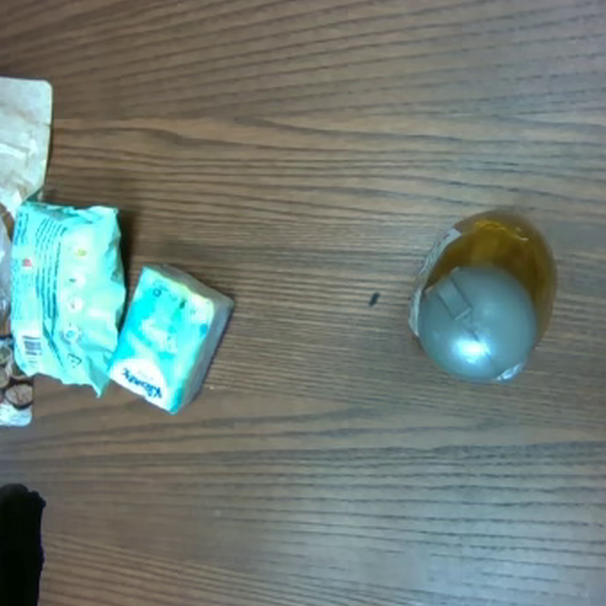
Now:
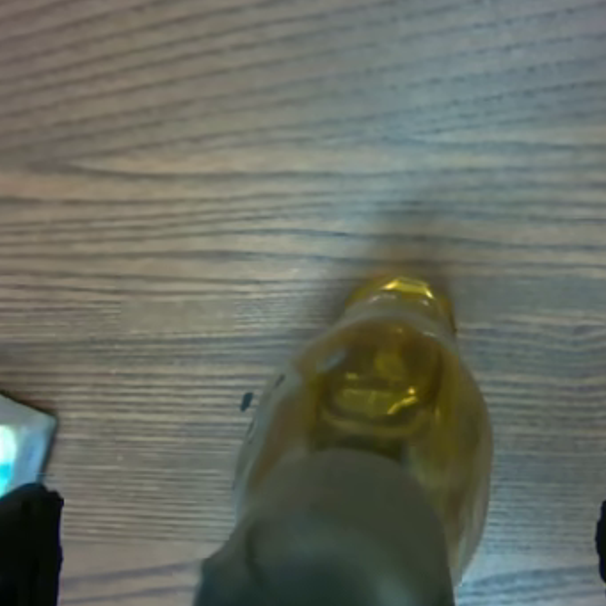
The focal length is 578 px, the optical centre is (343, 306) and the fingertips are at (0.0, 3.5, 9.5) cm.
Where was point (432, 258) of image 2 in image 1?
[522, 205]
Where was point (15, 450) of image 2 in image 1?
[212, 316]
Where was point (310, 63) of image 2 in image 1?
[446, 57]
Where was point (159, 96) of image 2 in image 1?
[333, 75]
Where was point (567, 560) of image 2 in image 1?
[598, 436]
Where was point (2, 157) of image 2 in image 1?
[217, 111]
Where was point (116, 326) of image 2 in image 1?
[285, 238]
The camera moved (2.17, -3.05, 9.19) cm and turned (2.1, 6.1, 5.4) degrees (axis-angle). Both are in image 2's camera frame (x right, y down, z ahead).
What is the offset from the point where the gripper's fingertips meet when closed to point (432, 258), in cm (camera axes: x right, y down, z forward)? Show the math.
In image 1: (522, 205)
Lens distortion: small
Without the rotation = (522, 205) rotated by (-2.1, -6.1, -5.4) degrees = (447, 216)
Shift in y = 216 - 258 = -42 px
Pixels from centre = 216 - 306 = -90 px
Depth = (focal length * move down - pixels from centre * move ahead) / shift = (578 * (-3.05) - (-90) * 9.19) / (-42) = (-1762.9 - (-827.1)) / (-42) = -935.8 / (-42) = 22.3 cm
Right of the camera = (x - centre x) * depth / focal length = (432 - 343) * 22.3 / 578 = 3.4 cm
Down from the camera = (y - centre y) * depth / focal length = (258 - 306) * 22.3 / 578 = -1.9 cm
From the fingertips = (right, down, depth) - fingertips = (3.4, -1.9, 22.3) - (0.0, 3.5, 9.5) = (3.4, -5.4, 12.8) cm
Is that point where the fingertips would close? no
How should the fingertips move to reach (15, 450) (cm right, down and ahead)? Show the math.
In image 1: (212, 316)
Lens distortion: small
Without the rotation = (212, 316) rotated by (-2.1, -6.1, -5.4) degrees = (148, 353)
Shift in x = 148 - 15 = 133 px
Pixels from centre = 148 - 343 = -195 px
Depth = (focal length * move right - pixels from centre * move ahead) / shift = (578 * 2.17 - (-195) * 9.19) / 133 = (1254.26 - (-1792.05)) / 133 = 3046.31 / 133 = 22.9 cm
Right of the camera = (x - centre x) * depth / focal length = (15 - 343) * 22.9 / 578 = -13.0 cm
Down from the camera = (y - centre y) * depth / focal length = (450 - 306) * 22.9 / 578 = 5.7 cm
From the fingertips = (right, down, depth) - fingertips = (-13.0, 5.7, 22.9) - (0.0, 3.5, 9.5) = (-13.0, 2.2, 13.4) cm
Is that point where the fingertips would close? no
